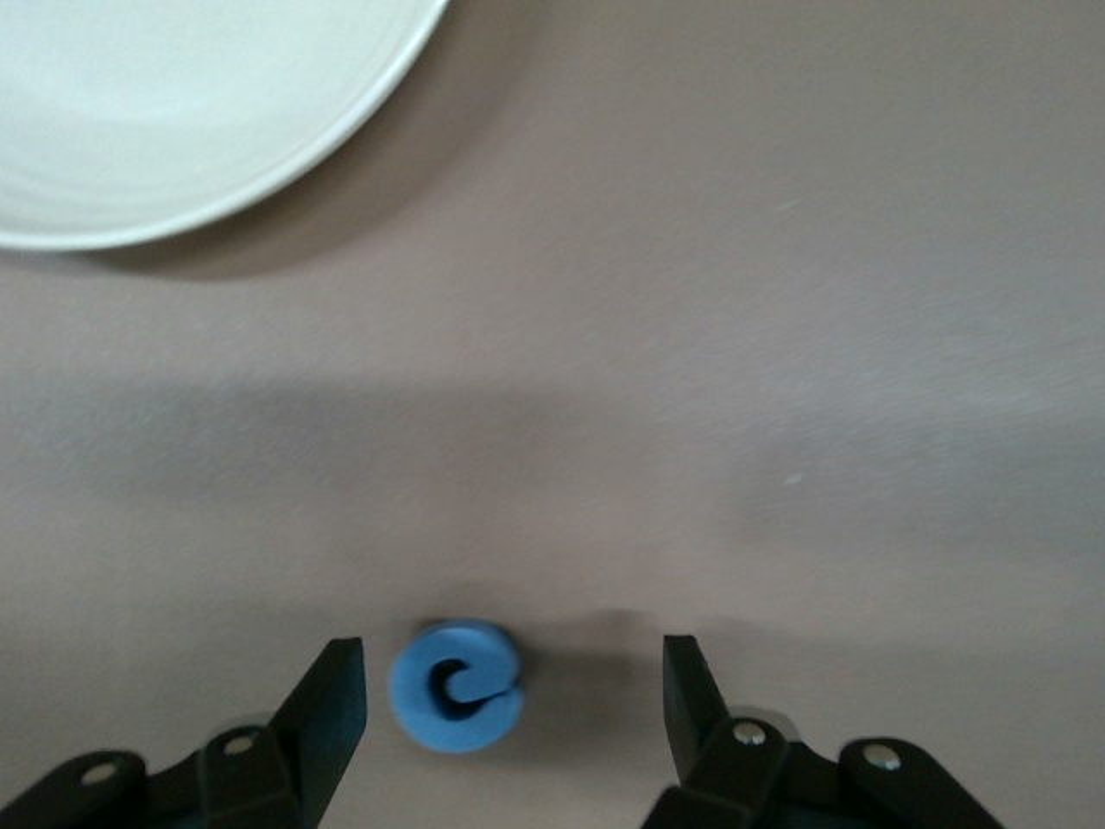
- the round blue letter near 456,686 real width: 3.3 cm
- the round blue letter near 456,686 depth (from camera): 16.7 cm
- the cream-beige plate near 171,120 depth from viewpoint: 17.6 cm
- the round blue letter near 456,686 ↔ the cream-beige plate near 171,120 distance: 16.6 cm
